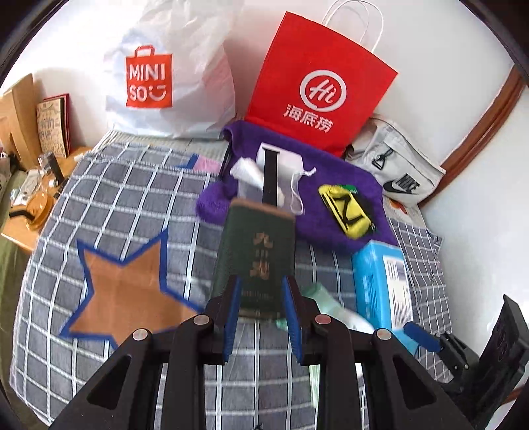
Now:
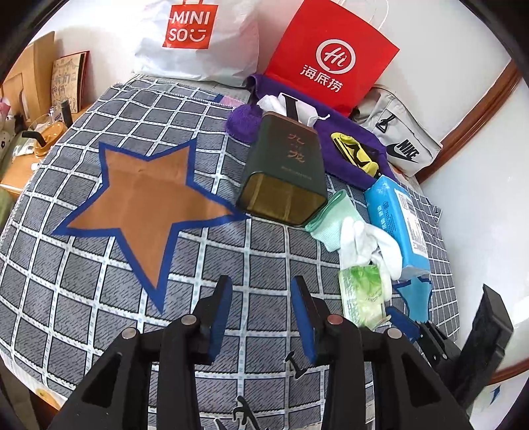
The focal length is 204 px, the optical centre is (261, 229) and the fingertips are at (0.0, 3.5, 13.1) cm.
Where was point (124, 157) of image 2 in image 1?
[101, 261]
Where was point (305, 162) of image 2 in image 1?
[269, 277]
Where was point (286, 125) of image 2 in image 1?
[254, 218]
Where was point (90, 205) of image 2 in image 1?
[83, 311]
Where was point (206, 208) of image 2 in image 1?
[181, 314]
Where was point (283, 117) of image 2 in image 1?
[253, 204]
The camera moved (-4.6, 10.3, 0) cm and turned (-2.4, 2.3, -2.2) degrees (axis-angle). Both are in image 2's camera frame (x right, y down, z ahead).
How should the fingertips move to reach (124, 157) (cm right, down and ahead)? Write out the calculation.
Match in image 1: (101, 261)
Lens distortion: too large to triangulate
Depth ≈ 18.2 cm
Right of the camera ≈ -15.6 cm
Down from the camera ≈ -8.2 cm
Offset = (right, down, depth) − fingertips = (-15.6, -8.2, 18.2) − (0.0, 3.5, 13.1) = (-15.6, -11.7, 5.1) cm
Between the fingers? no
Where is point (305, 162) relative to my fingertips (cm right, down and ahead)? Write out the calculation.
Match in image 1: (269, 277)
Lens distortion: small
Without the rotation = (269, 277) rotated by (2.4, -2.3, 2.2) degrees = (259, 268)
Disparity in y = 268 − 162 = 106 px
Pixels from centre = 268 − 229 = 39 px
Depth = (focal length × move down − pixels from centre × move ahead) / disparity = (204 × 10.3 − 39 × 0) / 106 = (2101.2 − 0) / 106 = 2101.2 / 106 = 19.8 cm
Right of the camera ≈ 4.5 cm
Down from the camera ≈ -6.9 cm
Offset = (right, down, depth) − fingertips = (4.5, -6.9, 19.8) − (0.0, 3.5, 13.1) = (4.5, -10.4, 6.7) cm
Between the fingers? no
